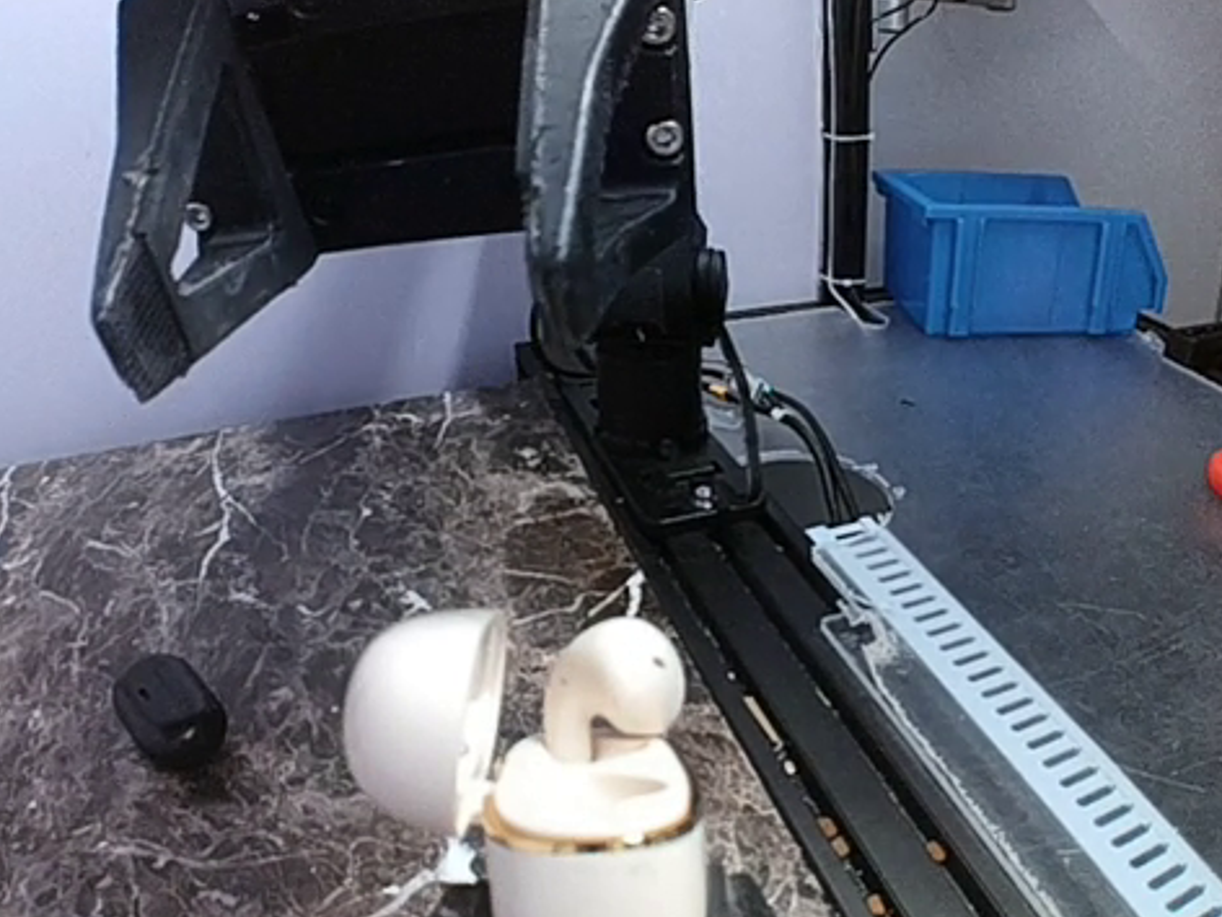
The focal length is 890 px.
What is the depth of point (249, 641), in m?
0.392
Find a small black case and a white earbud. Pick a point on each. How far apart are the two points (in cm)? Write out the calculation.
Small black case: pixel (169, 708), depth ≈ 31.5 cm
White earbud: pixel (617, 674), depth ≈ 7.9 cm
Gap across the image ≈ 18.5 cm
Depth gap = 31.5 - 7.9 = 23.6 cm
Total distance = √(gap across the image² + depth gap²) = √(18.5² + 23.6²) = 30.0 cm
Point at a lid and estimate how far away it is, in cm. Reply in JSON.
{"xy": [428, 682], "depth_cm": 7.8}
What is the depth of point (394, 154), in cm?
16.6
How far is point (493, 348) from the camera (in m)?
0.717
